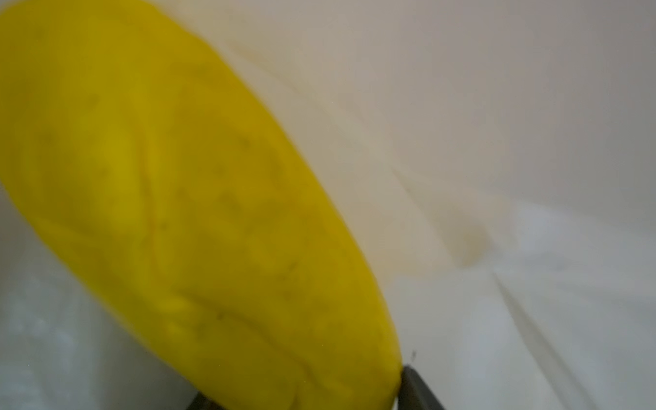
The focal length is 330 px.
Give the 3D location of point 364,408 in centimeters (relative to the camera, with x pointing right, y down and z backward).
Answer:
(0.9, 4.8, -8.5)

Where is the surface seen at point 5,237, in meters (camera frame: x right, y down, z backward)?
(-0.073, 0.007, -0.071)

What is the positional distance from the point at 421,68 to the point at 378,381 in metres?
0.149

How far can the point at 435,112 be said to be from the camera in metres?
0.180

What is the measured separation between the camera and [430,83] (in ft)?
0.595

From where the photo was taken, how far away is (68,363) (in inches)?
2.96

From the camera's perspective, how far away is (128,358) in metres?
0.083

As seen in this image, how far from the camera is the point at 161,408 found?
0.086 metres

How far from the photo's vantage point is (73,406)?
0.076 meters

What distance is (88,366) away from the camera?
7.8cm

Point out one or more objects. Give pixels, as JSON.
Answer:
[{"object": "yellow fruit", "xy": [168, 194]}]

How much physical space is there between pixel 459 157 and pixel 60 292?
0.181m

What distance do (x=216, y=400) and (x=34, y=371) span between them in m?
0.041

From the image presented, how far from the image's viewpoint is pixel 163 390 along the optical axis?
8.7 cm
